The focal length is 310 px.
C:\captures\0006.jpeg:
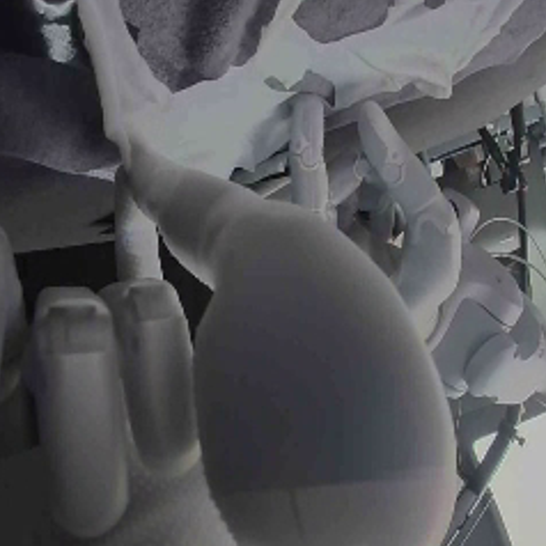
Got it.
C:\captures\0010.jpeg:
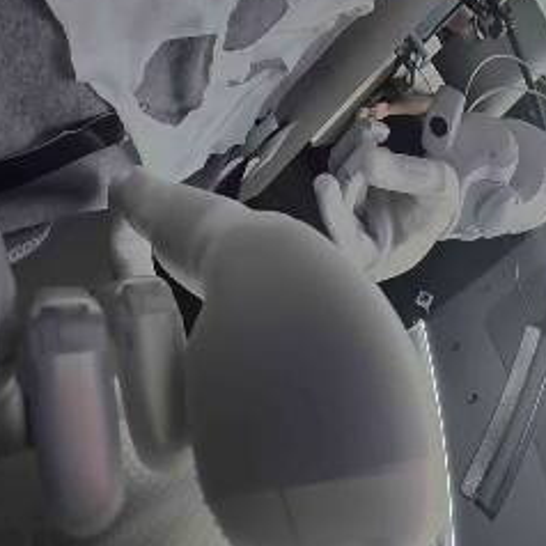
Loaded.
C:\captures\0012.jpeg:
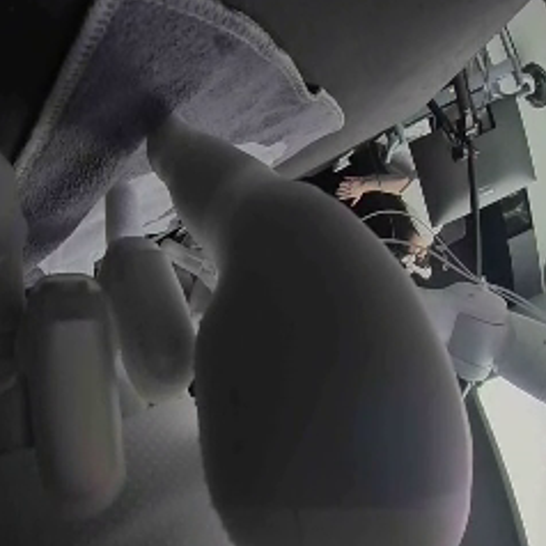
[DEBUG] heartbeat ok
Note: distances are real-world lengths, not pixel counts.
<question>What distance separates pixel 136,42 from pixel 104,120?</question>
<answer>Around 1.2 in.</answer>
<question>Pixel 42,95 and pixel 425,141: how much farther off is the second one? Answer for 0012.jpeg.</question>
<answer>Just about 45.7 in.</answer>
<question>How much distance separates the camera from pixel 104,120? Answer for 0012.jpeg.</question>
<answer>3.4 in.</answer>
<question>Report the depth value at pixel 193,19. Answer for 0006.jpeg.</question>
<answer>2.7 in, roughly.</answer>
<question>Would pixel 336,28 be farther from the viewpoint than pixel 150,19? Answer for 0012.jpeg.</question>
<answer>yes</answer>
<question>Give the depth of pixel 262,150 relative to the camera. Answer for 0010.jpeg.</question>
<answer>Close to 15.8 in.</answer>
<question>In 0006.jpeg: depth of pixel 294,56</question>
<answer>Pixel 294,56 sits about 4.4 in away.</answer>
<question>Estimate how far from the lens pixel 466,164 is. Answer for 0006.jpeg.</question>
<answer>It's roughly 47.3 in from the lens.</answer>
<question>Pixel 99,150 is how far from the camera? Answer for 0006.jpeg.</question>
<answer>4.2 in, roughly.</answer>
